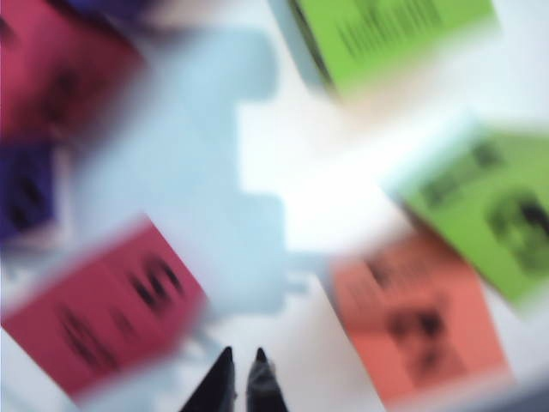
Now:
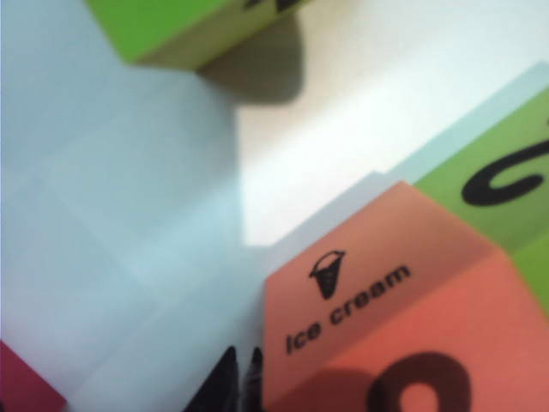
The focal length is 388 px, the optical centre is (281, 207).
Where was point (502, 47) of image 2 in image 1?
[508, 88]
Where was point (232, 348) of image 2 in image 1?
on the gripper
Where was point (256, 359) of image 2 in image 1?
on the gripper
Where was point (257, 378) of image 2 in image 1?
on the gripper
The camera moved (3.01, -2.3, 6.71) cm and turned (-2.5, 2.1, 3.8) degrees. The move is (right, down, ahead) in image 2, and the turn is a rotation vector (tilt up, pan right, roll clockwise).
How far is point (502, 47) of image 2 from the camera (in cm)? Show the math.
In image 1: (508, 88)
Lens distortion: small
With the camera's turn undone = (508, 88) rotated by (2.5, -2.1, -3.8) degrees = (484, 57)
Disparity in x = 484 - 502 = -18 px
Pixels from centre = 484 - 281 = 203 px
Depth = (focal length × move right - pixels from centre × move ahead) / disparity = (388 × 3.01 - 203 × 6.71) / (-18) = (1167.88 - 1362.13) / (-18) = -194.25 / (-18) = 10.8 cm
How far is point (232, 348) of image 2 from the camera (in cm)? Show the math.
In image 1: it moves with the camera, so can't triangulate
Depth by eye ≈ 9.3 cm
